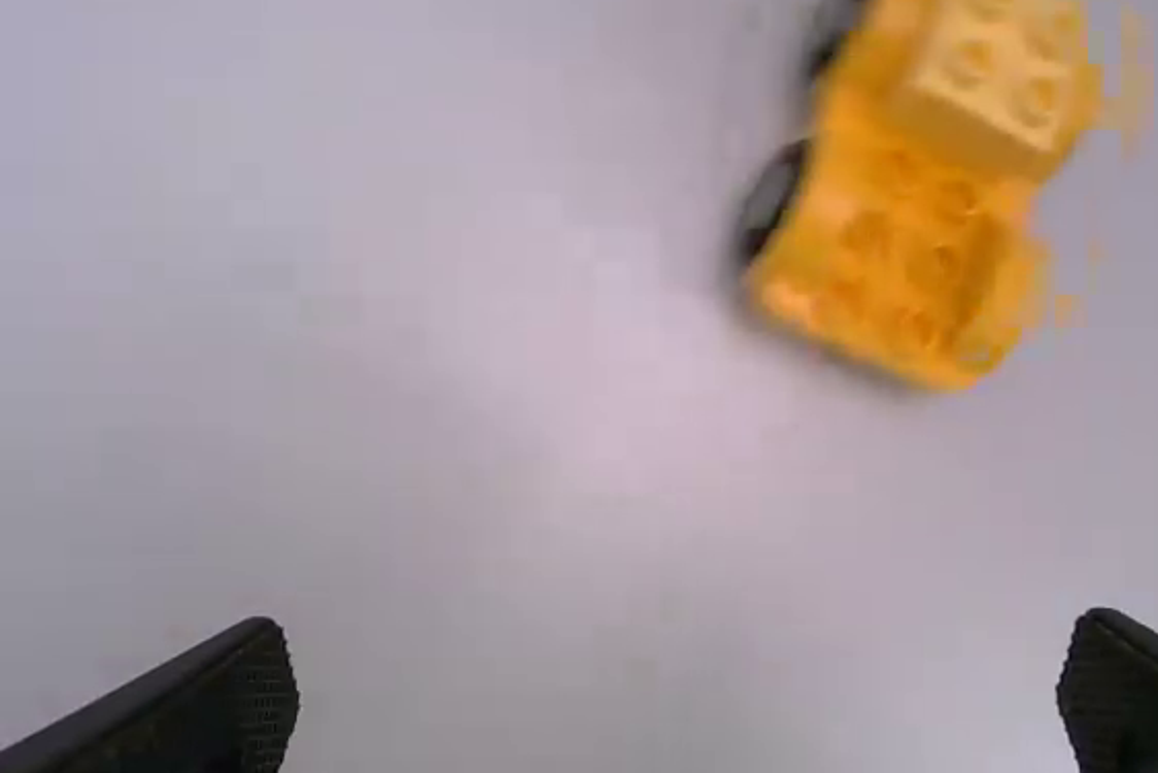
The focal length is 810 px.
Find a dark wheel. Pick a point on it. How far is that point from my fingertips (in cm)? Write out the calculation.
Where the fingertips would meet: pixel (681, 660), depth ~ 9.5 cm
Dark wheel: pixel (771, 194), depth ~ 16.4 cm
Forward = object depth - fingertip depth = 16.4 - 9.5 = 6.9 cm
Right of the fingertips ~ 1.9 cm
Down from the fingertips ~ -7.0 cm
Total distance = sqrt(forward**2 + right**2 + down**2) = sqrt(6.9**2 + 1.9**2 + (-7.0)**2) = 10.0 cm
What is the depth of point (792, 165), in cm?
16.1
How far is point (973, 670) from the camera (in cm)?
17.9
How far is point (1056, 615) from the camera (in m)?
0.186
